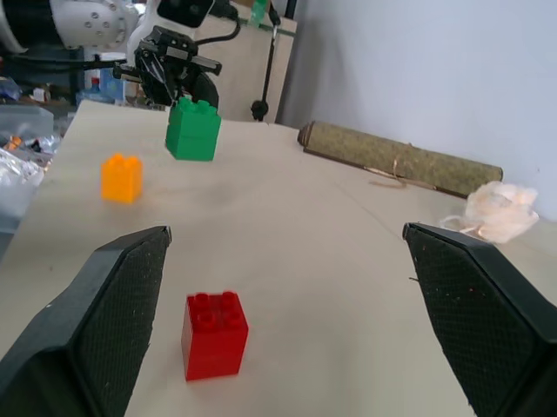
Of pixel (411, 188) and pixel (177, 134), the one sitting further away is pixel (411, 188).
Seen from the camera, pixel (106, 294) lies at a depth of 6.3cm.
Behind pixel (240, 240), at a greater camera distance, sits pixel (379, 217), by 14.0cm.
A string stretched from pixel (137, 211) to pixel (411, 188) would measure 50.7cm.
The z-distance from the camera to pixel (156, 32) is 34.0cm.
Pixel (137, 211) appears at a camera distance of 35.2cm.
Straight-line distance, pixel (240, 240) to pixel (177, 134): 12.8cm.
